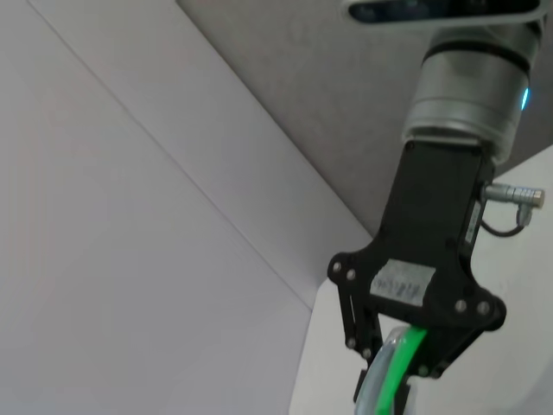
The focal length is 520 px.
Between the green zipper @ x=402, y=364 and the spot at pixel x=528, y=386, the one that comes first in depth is the green zipper @ x=402, y=364.
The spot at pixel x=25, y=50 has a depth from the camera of 48.2 cm.
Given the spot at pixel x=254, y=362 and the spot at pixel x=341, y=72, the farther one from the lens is the spot at pixel x=341, y=72.
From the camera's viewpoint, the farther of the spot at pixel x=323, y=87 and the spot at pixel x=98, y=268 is the spot at pixel x=323, y=87.
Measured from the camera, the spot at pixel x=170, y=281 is 49.3 cm away.
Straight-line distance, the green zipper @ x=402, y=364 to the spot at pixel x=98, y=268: 34.2 cm.
